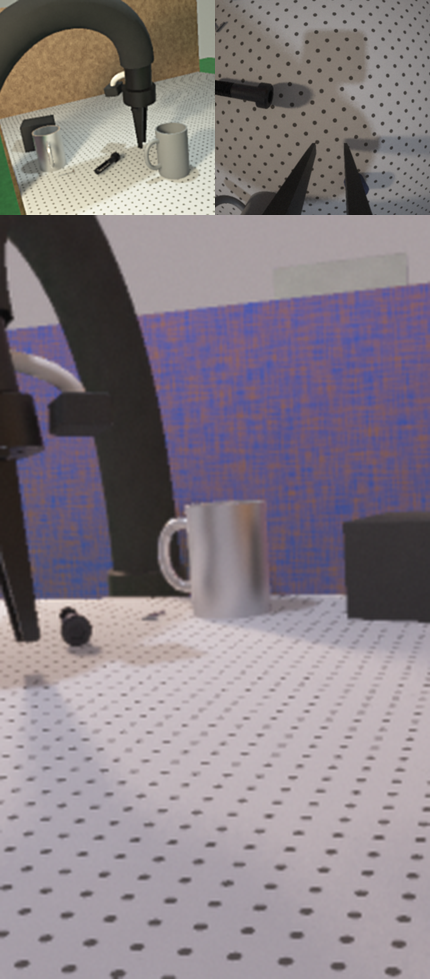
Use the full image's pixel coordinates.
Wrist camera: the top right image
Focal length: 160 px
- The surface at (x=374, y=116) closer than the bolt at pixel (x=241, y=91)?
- No
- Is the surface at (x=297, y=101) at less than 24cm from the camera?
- Yes
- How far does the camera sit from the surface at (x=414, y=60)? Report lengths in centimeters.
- 16.0cm or so.
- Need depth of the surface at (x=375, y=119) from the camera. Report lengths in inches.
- About 6.5in from the camera.
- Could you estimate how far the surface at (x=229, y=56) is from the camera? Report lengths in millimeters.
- I'd say 153mm.
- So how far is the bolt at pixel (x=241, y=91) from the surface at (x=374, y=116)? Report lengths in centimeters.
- Approximately 13.9cm.
